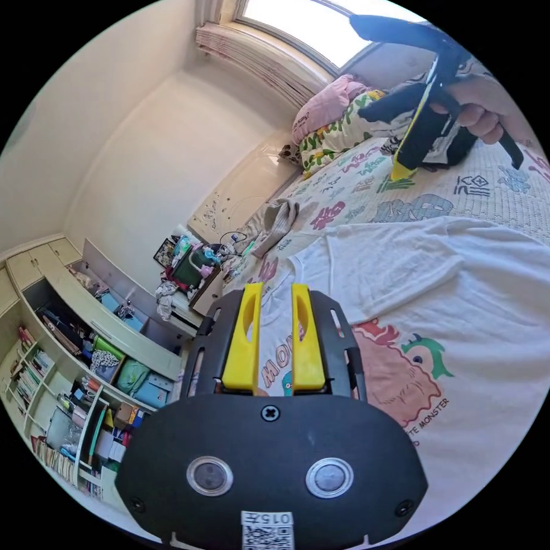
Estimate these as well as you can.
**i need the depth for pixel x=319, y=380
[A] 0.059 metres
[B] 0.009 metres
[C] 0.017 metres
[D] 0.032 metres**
[A] 0.059 metres

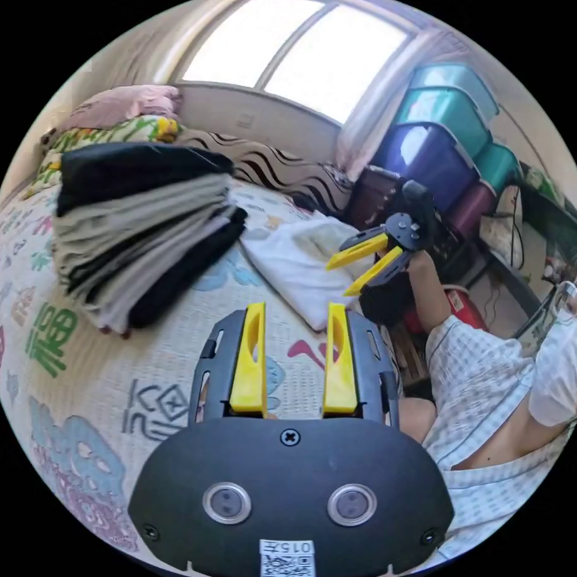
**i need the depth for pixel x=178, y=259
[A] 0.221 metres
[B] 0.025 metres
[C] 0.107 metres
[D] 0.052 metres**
[A] 0.221 metres

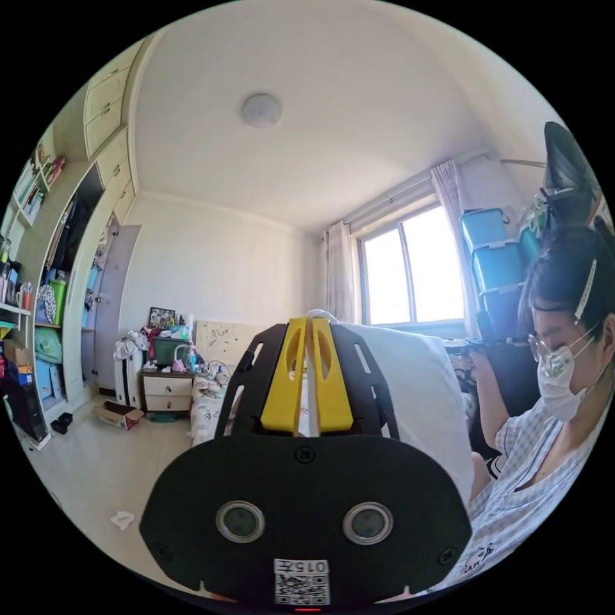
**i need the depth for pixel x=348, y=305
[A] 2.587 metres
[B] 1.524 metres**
[A] 2.587 metres

